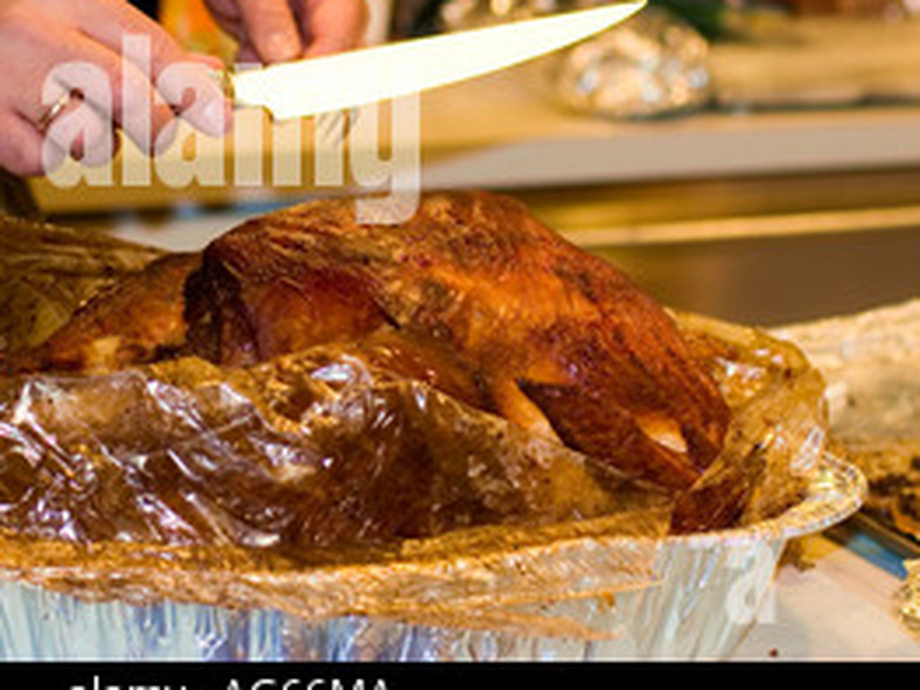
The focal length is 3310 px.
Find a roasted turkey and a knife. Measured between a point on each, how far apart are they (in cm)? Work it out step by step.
Roasted turkey: pixel (425, 327), depth ≈ 143.2 cm
Knife: pixel (414, 64), depth ≈ 149.4 cm
Gap across the image ≈ 11.6 cm
Depth gap = 149.4 - 143.2 = 6.2 cm
Total distance = √(gap across the image² + depth gap²) = √(11.6² + 6.2²) = 13.2 cm
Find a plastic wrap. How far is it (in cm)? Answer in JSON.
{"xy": [222, 453], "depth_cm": 135.0}
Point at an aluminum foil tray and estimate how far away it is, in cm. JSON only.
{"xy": [208, 632], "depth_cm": 133.4}
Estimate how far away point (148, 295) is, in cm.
146.7
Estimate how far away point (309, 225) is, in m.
1.48
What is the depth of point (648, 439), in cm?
141.0
